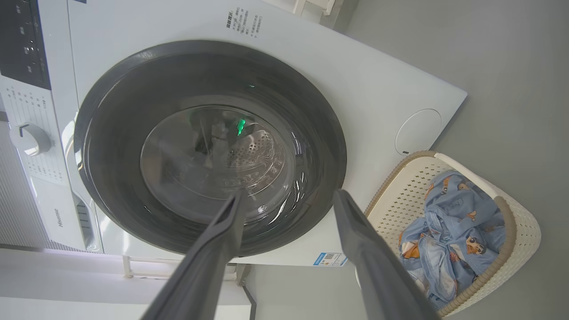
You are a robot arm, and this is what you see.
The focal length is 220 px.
Give me the depth of pixel x=387, y=252. Tell me briefly. About 7.2 centimeters.
what is distance between pixel x=72, y=201 and pixel x=377, y=30
Tell me briefly. Roughly 104.8 centimeters in a straight line.
Estimate the distance between the camera and pixel x=359, y=16. Tell me briefly. Somewhere near 92.8 centimeters.
checking depth order, pixel x=311, y=260 or pixel x=517, y=62 nearer the camera? Answer in a sentence. That would be pixel x=517, y=62.
Does the camera see pixel x=72, y=201 at a greater distance than pixel x=234, y=14? Reply YES or NO. YES
What distance separates pixel x=377, y=30 from the camera? Tell me briefly. About 79.7 centimeters.
Find the real distance, not the image one, between pixel x=311, y=260 and pixel x=359, y=16. Tell me briefly. 101.5 centimeters
Measure the straight-line distance from pixel x=517, y=62 to pixel x=387, y=252. Answer in a sentence. It's about 55.4 centimeters.
